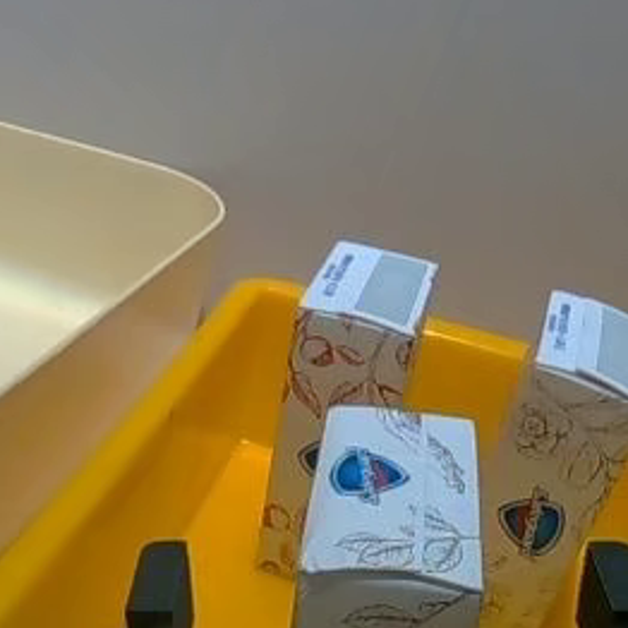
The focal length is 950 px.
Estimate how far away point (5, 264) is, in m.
0.458
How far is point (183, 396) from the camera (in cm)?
27.8
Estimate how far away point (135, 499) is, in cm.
25.8
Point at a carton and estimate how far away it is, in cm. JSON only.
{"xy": [387, 588], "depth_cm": 17.0}
